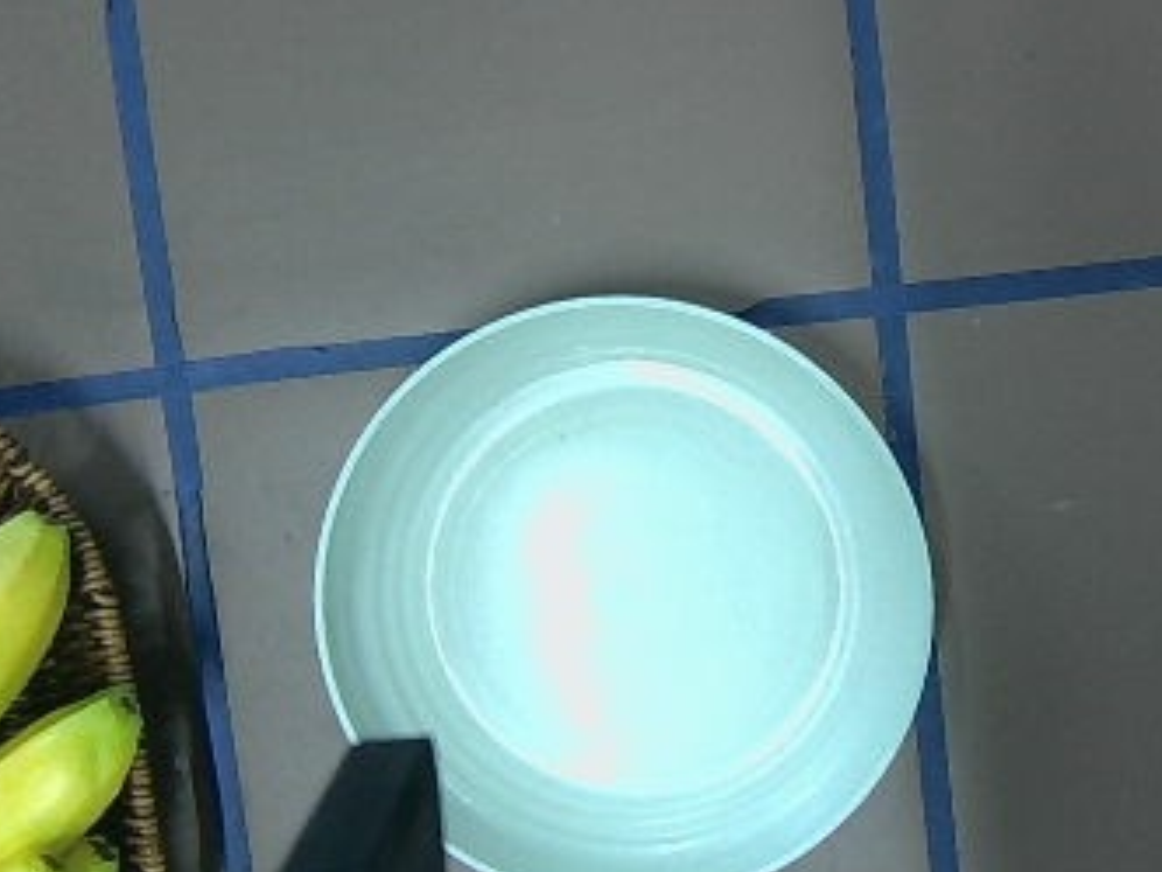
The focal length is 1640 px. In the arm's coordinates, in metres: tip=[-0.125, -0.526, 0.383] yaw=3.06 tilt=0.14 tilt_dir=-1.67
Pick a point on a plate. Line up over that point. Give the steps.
Plate: pixel (624, 562)
Where the gripper would land: (873, 425)
Gap right in the picture ≈ -0.082 m
Gap up in the picture ≈ -0.046 m
Picture right, in the arm's axes = (cos(yaw), sin(yaw)) = (cos(3.06), sin(3.06)) = (-0.997, 0.082)
Picture up, in the arm's axes = (-sin(yaw), cos(yaw)) = (-0.082, -0.997)
Move = gap right × picture right + gap up × picture up = -0.082 × (-0.997, 0.082) + (-0.046) × (-0.082, -0.997) = (0.086, 0.039) m
New position = tip + move = (-0.125, -0.526) + (0.086, 0.039) = (-0.039, -0.487) m
Distance to move = √(0.086² + 0.039²) = 0.094 m
Lined up before the move (within 0.02 m)? 0.094 ≥ 0.02, so no
